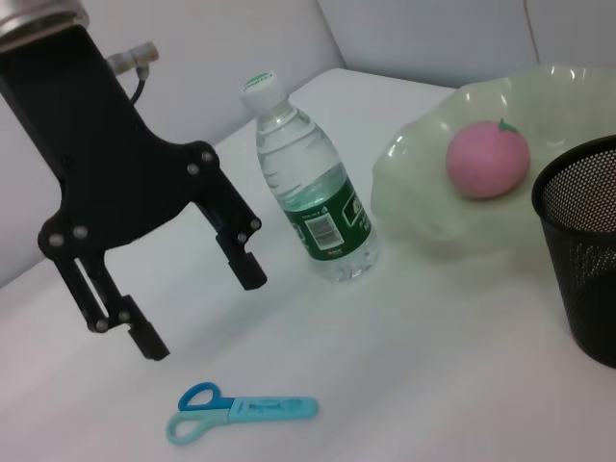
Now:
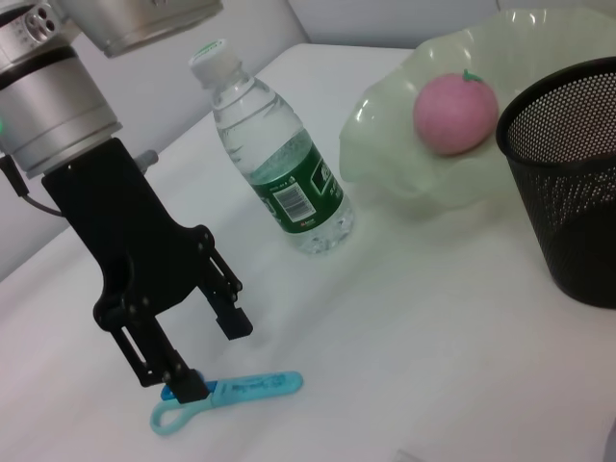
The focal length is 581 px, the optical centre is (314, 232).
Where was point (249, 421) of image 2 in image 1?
[263, 441]
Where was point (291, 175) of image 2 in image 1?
[324, 205]
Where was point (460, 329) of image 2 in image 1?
[477, 375]
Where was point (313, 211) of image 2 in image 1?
[341, 241]
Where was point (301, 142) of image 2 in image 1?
[336, 175]
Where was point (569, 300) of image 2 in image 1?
[586, 359]
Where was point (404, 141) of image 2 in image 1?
[435, 181]
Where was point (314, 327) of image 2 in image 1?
[332, 355]
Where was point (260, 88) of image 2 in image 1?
[301, 119]
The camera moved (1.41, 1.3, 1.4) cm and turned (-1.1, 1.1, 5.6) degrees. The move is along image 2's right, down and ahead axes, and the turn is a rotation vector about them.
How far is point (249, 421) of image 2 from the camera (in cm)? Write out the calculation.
Match in image 1: (263, 441)
Lens distortion: small
Corrected for the turn = (263, 441) rotated by (1.1, -1.1, -5.6) degrees = (272, 433)
Shift in x = 272 - 249 = 23 px
Pixels from centre = 272 - 314 = -42 px
Depth = (focal length * move right - pixels from centre * move ahead) / shift = (581 * 1.41 - (-42) * 1.4) / 23 = (819.21 - (-58.8)) / 23 = 878.01 / 23 = 38.2 cm
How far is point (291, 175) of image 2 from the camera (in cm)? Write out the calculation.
Match in image 1: (324, 205)
Lens distortion: small
Corrected for the turn = (324, 205) rotated by (1.1, -1.1, -5.6) degrees = (310, 194)
Shift in x = 310 - 291 = 19 px
Pixels from centre = 310 - 314 = -4 px
Depth = (focal length * move right - pixels from centre * move ahead) / shift = (581 * 1.41 - (-4) * 1.4) / 19 = (819.21 - (-5.6)) / 19 = 824.81 / 19 = 43.4 cm
